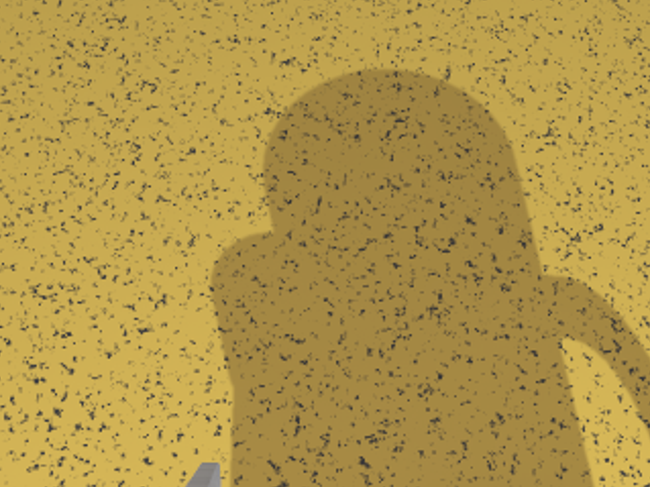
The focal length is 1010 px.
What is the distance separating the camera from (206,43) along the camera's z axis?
394 millimetres

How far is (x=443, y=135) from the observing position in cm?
37.5

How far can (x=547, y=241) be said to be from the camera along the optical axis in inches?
13.88

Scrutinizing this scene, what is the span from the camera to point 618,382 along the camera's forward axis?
0.326 meters

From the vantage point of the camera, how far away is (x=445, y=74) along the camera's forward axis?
38.9 cm

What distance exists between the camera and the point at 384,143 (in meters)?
0.372

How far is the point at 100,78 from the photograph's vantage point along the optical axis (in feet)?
1.263

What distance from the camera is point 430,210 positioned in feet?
1.175

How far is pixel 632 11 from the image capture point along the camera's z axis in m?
0.407
